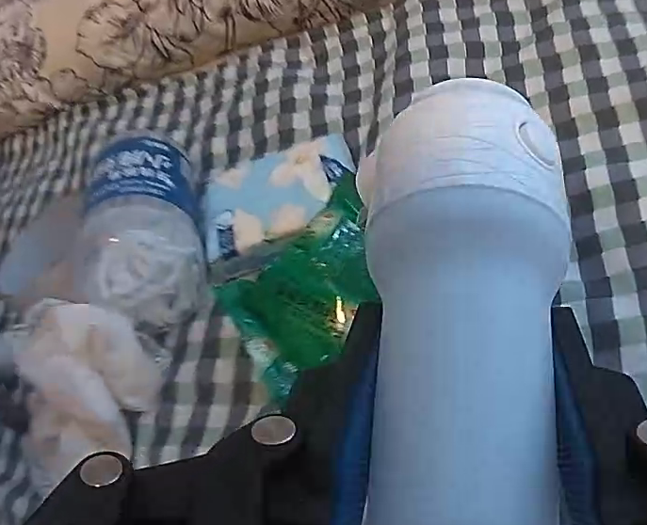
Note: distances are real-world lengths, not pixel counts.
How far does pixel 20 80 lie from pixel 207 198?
27.4 centimetres

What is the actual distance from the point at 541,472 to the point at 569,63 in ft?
0.72

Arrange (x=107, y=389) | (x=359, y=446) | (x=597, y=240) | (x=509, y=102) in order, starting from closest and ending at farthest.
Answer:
(x=359, y=446), (x=509, y=102), (x=597, y=240), (x=107, y=389)

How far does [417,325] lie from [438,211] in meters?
0.02

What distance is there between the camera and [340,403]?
0.09 meters

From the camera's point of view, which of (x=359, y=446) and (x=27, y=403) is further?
(x=27, y=403)

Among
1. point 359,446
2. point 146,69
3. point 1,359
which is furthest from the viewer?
point 146,69

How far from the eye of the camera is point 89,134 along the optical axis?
0.40m

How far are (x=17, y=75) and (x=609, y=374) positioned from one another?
0.48 meters

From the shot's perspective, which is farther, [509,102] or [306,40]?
[306,40]

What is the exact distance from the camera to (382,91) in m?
0.28

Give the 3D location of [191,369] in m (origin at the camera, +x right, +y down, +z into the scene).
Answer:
(-0.060, 0.048, 0.252)

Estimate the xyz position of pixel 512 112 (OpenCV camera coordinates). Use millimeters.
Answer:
(39, -31, 114)

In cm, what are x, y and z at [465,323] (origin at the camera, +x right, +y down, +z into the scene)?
(2.3, 1.0, 9.5)

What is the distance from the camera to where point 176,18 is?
0.36m

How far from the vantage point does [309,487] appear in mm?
79

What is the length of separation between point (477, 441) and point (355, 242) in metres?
0.15

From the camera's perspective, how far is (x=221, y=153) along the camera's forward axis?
32.7 cm

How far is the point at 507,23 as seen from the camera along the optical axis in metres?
0.27

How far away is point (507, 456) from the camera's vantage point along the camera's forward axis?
8.2 centimetres

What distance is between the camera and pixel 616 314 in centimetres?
18.2

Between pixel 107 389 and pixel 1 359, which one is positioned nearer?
pixel 107 389

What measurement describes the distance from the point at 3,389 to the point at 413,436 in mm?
301
